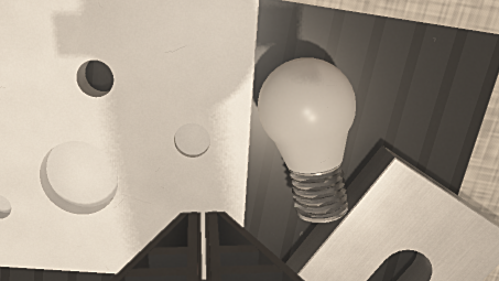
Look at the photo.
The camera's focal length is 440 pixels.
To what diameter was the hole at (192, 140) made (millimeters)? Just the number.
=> 18
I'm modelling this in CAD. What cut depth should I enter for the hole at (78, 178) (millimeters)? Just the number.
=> 9
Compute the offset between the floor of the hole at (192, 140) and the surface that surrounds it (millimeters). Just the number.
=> 4
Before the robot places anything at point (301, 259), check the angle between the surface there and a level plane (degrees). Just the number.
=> 89
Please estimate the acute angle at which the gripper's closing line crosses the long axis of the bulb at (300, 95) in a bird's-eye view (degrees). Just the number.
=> 79
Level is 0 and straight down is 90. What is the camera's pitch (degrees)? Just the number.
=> 71
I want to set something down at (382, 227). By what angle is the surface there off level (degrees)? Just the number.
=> 0
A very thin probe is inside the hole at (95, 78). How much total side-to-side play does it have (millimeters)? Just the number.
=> 18
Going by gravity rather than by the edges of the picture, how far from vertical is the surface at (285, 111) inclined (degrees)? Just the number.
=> 58
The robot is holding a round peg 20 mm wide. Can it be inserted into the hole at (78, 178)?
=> yes
